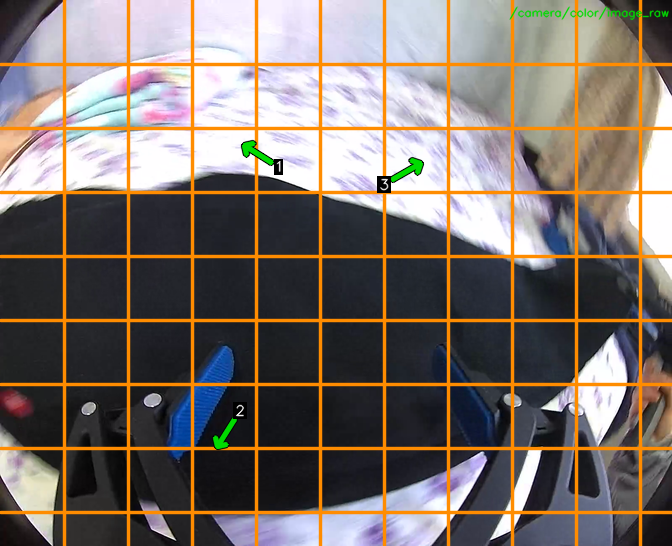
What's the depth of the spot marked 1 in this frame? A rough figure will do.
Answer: 12 in
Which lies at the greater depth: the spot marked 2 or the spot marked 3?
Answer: the spot marked 3
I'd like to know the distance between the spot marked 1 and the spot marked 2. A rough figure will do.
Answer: 14 in
